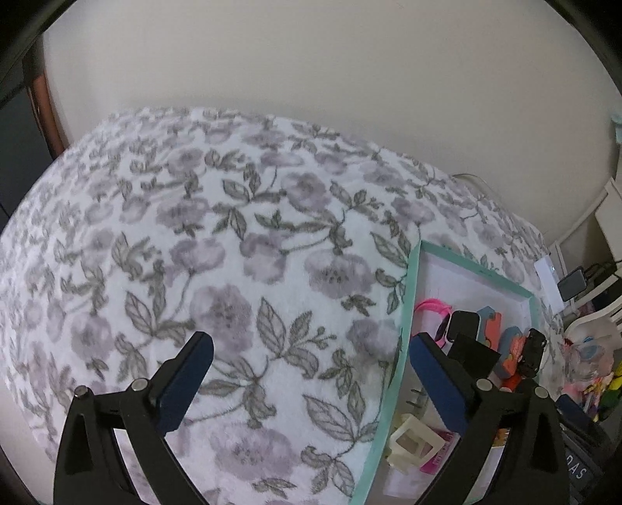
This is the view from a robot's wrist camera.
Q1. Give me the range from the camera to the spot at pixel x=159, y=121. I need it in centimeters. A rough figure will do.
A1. 39 centimeters

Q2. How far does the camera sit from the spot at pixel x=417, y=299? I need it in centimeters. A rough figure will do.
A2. 24 centimeters

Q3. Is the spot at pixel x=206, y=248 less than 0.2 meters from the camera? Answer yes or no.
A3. no

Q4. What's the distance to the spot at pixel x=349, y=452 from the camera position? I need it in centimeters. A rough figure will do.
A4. 16 centimeters

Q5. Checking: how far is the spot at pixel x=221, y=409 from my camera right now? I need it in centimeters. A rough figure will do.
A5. 17 centimeters

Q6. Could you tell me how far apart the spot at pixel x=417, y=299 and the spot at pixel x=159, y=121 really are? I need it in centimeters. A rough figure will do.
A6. 60 centimeters

